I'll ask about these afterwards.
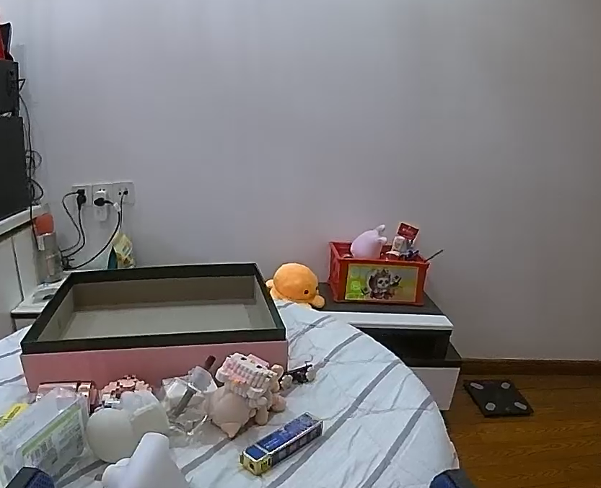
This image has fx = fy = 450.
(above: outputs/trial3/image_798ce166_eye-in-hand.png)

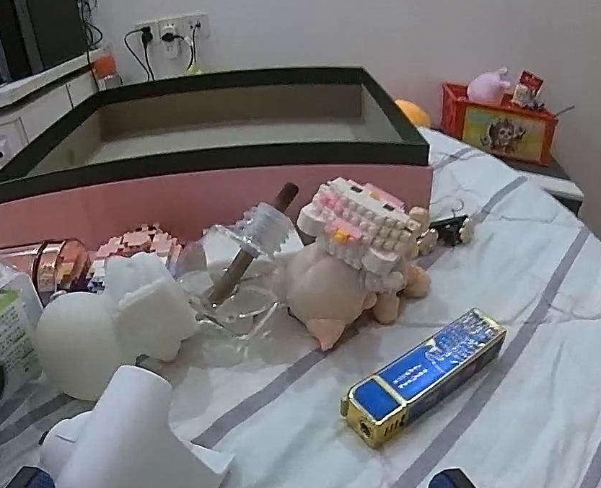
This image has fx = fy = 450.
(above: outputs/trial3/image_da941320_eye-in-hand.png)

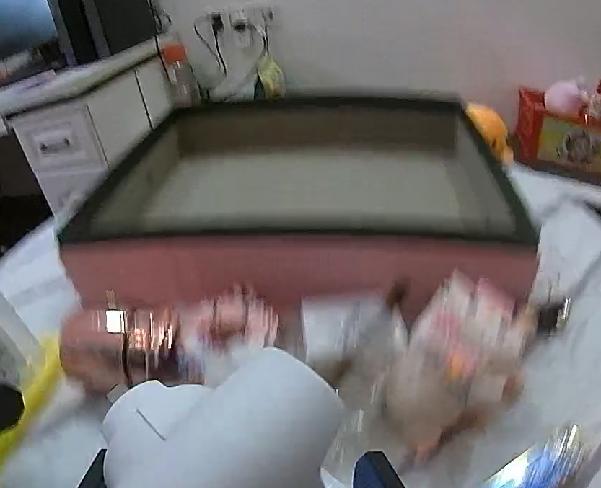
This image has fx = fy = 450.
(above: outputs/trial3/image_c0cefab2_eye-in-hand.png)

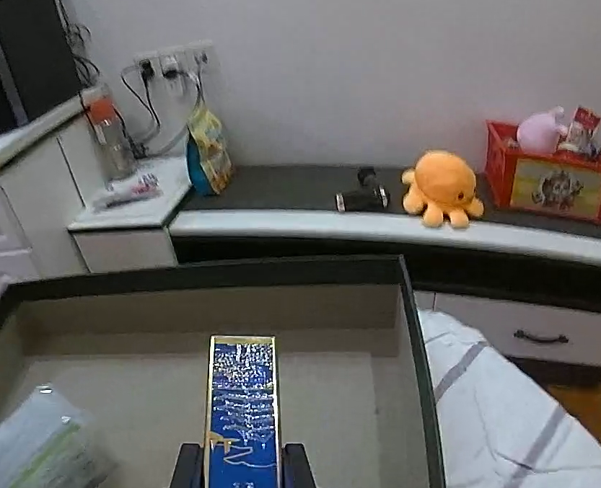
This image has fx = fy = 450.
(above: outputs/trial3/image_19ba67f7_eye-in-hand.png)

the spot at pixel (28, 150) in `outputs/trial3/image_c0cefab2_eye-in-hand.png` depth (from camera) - 1.1 m
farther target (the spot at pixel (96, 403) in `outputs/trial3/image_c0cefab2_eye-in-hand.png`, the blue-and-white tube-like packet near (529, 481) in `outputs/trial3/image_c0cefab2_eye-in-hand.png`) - the spot at pixel (96, 403) in `outputs/trial3/image_c0cefab2_eye-in-hand.png`
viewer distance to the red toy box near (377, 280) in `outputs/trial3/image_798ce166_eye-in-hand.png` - 1.5 m
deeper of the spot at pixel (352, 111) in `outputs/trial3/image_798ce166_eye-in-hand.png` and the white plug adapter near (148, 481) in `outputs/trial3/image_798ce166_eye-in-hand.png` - the spot at pixel (352, 111) in `outputs/trial3/image_798ce166_eye-in-hand.png`
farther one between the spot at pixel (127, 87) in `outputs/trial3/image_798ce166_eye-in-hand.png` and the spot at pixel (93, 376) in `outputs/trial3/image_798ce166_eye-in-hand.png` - the spot at pixel (127, 87) in `outputs/trial3/image_798ce166_eye-in-hand.png`
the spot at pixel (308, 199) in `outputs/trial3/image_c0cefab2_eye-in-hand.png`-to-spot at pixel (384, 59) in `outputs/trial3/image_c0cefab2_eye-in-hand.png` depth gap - 1.0 m
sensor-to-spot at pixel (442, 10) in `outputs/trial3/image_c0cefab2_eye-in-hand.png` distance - 1.2 m
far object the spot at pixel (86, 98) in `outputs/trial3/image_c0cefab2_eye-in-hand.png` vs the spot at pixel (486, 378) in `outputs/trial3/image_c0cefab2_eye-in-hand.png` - the spot at pixel (86, 98) in `outputs/trial3/image_c0cefab2_eye-in-hand.png`
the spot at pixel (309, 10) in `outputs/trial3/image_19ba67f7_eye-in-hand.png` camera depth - 1.1 m
